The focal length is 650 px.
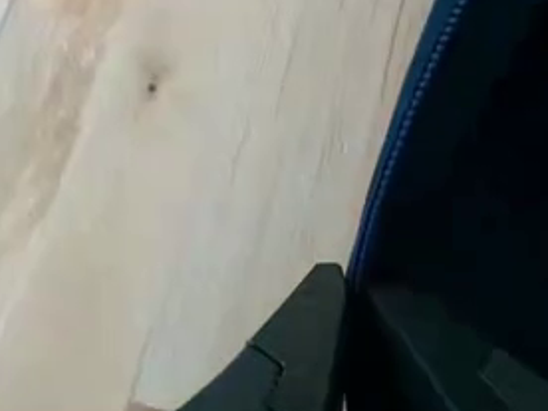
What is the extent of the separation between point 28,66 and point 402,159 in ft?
0.560

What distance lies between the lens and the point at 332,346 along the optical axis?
0.244ft

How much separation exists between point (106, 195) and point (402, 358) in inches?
5.63

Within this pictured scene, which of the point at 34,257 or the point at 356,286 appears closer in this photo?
the point at 356,286

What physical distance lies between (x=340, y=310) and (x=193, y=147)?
11.9 centimetres

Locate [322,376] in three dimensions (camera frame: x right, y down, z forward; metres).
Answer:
(0.005, 0.018, 0.067)

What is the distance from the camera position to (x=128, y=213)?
196mm

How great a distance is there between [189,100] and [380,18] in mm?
63

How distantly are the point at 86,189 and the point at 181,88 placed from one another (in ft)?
0.142

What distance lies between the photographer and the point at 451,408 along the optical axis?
0.200 feet

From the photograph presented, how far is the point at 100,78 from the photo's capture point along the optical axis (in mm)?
211

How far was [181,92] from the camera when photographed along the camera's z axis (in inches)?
7.95

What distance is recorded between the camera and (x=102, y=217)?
198 mm

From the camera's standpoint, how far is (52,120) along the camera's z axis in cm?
21.2

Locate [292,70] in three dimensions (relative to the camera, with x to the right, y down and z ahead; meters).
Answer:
(0.006, -0.041, 0.194)

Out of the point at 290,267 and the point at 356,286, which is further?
the point at 290,267

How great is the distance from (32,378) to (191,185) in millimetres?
73

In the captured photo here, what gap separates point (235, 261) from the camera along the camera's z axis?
0.184 metres

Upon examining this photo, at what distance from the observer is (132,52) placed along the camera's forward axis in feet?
0.690

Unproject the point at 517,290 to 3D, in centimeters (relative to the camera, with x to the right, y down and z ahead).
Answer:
(6.0, 2.1, 15.8)
